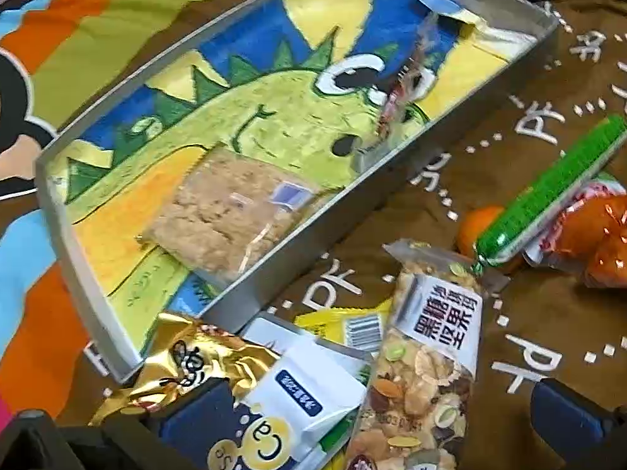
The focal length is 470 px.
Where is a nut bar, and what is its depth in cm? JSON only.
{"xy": [423, 375], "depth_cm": 15.8}
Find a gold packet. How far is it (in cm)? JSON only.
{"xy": [190, 362], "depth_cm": 18.7}
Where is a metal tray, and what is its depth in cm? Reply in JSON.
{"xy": [83, 274], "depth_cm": 25.4}
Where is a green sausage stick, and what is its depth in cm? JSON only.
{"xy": [556, 186], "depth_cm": 20.2}
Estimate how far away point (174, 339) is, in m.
0.19
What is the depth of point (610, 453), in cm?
7.4
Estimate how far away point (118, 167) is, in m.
0.32
